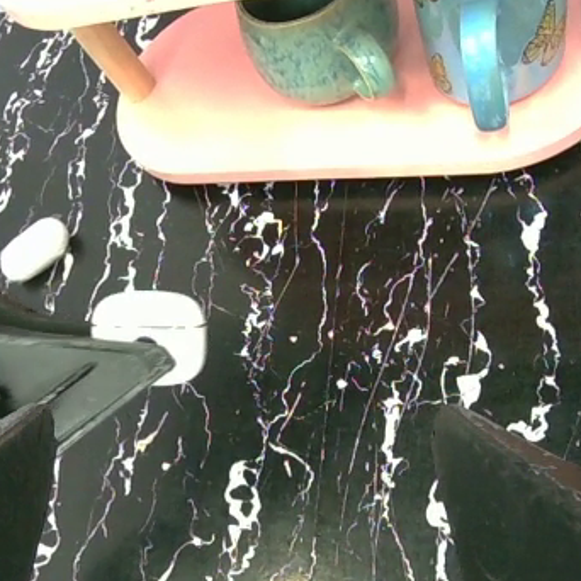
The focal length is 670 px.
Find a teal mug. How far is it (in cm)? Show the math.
Location: (316, 39)
Edge pixels: (250, 56), (396, 35)
Span in the image = sqrt((396 - 250)^2 + (56 - 35)^2) = 148 px
True span: about 9.9 cm
Depth = focal length * true span / span in the image = 670 * 9.9 / 148 = 44.8 cm
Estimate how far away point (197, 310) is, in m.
0.326
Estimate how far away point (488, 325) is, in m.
0.413
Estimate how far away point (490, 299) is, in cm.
41.8
